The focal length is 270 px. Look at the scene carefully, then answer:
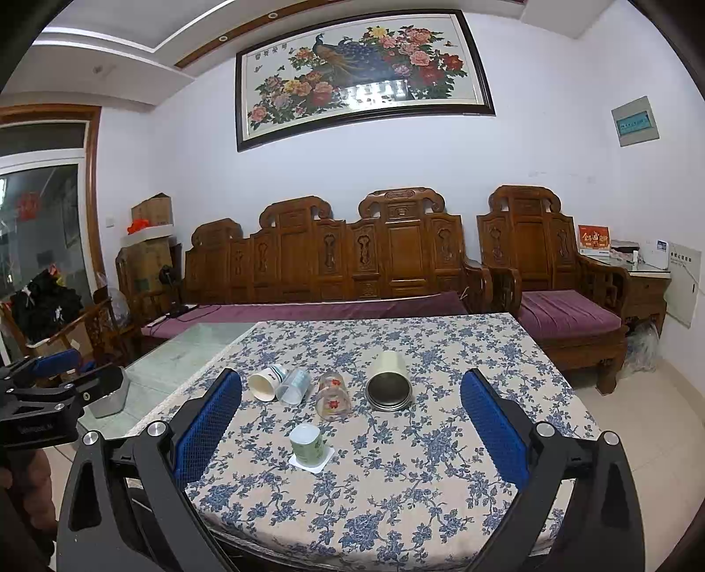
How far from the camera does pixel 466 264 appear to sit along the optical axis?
4.174 feet

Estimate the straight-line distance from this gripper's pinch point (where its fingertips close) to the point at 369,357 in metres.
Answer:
0.62

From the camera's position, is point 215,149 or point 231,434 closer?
point 231,434

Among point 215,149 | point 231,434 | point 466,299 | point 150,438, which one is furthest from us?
point 215,149

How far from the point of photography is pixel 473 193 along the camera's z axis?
1449mm

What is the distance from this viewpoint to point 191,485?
0.31 metres

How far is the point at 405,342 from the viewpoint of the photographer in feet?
2.57

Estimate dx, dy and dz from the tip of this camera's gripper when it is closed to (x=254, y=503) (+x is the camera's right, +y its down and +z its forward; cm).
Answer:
(-14.6, 27.3, 17.1)

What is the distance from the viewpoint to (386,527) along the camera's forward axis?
0.26m

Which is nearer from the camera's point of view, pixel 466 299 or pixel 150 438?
pixel 150 438

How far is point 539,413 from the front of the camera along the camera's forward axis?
15.43 inches

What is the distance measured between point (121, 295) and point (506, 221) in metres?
2.71

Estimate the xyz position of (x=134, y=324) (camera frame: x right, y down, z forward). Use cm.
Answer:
(-162.5, 20.7, 155.0)

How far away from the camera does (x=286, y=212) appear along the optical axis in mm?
1729

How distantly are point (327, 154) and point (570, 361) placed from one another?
1801 millimetres

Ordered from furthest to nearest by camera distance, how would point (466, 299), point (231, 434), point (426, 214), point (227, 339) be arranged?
1. point (426, 214)
2. point (466, 299)
3. point (227, 339)
4. point (231, 434)

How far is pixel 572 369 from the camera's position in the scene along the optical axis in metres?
0.90

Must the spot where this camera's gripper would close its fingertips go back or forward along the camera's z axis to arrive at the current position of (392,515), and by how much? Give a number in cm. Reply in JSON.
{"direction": "forward", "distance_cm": 14.5}

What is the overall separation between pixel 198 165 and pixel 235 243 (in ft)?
2.70

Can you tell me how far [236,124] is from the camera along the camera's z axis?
64.72 inches

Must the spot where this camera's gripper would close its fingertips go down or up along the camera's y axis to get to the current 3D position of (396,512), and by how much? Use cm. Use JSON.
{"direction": "down", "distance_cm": 25.6}

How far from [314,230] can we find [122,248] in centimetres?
164.9

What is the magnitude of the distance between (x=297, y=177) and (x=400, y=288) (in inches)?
39.57

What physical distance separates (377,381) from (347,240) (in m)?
1.25

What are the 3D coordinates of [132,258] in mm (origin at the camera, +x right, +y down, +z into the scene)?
(-1757, -307, 1651)

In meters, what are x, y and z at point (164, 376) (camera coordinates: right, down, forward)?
(-0.591, 0.253, 0.687)

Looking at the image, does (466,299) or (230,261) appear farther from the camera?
(230,261)
